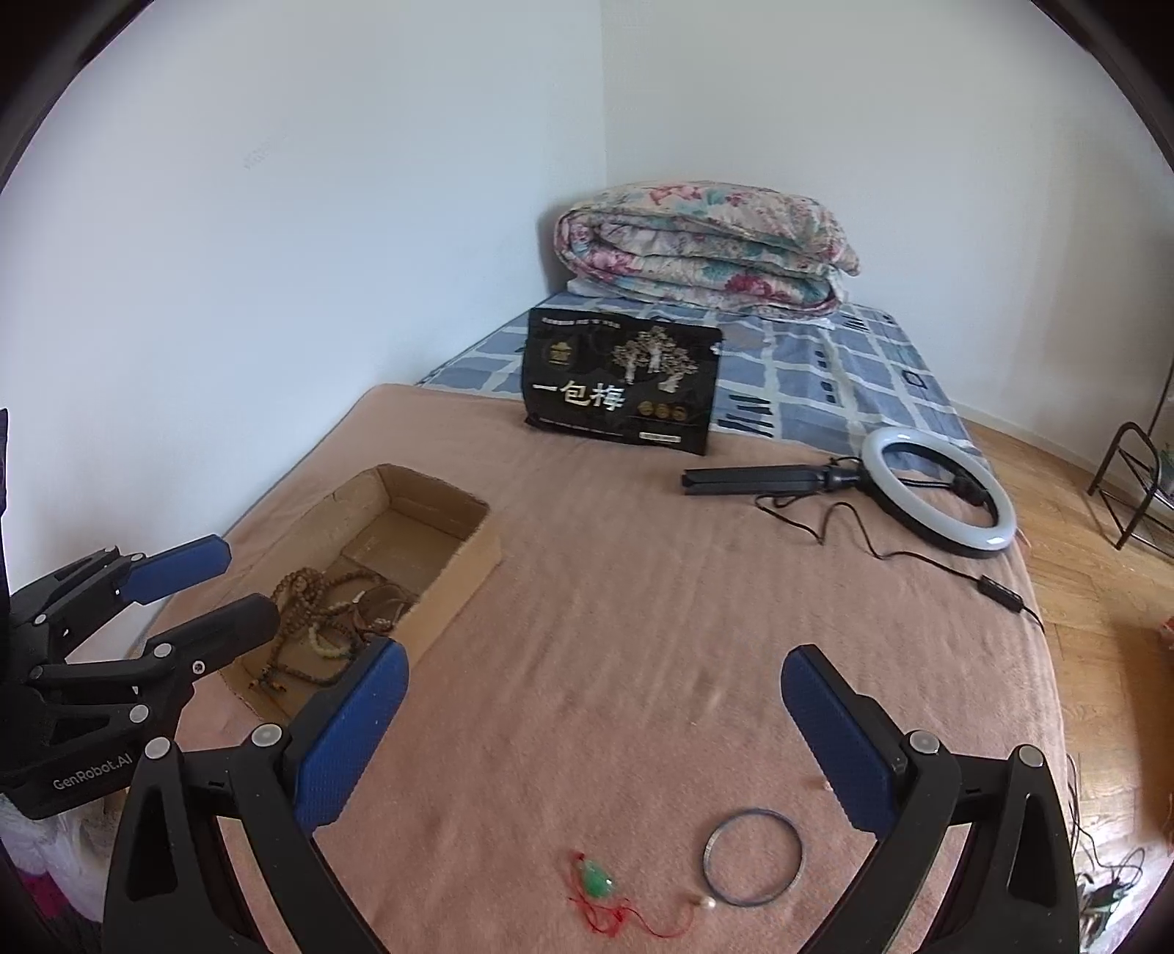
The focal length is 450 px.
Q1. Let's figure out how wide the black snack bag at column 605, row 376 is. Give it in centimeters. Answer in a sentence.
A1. The width across the black snack bag at column 605, row 376 works out to 14.8 cm.

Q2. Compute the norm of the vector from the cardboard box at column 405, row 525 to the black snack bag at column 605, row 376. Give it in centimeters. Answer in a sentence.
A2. The real-world distance between the cardboard box at column 405, row 525 and the black snack bag at column 605, row 376 is approximately 28.3 cm.

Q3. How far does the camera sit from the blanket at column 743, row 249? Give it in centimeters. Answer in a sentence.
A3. The range from the camera to the blanket at column 743, row 249 is 88.6 cm.

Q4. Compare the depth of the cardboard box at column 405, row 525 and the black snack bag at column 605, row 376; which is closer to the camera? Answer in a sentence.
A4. Comparing how far the cardboard box at column 405, row 525 and the black snack bag at column 605, row 376 are from the camera, the nearer is the cardboard box.

